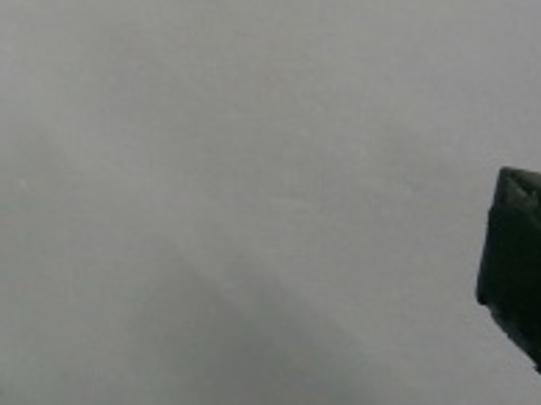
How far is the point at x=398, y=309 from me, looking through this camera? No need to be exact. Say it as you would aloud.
One hundred fifty-one millimetres
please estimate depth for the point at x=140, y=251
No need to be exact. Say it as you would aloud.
One hundred forty-three millimetres
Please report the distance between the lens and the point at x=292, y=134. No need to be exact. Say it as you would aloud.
One hundred sixty-two millimetres
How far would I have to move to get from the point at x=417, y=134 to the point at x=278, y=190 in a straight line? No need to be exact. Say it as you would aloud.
Forty-two millimetres
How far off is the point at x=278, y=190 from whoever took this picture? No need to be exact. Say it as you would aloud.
One hundred fifty-six millimetres
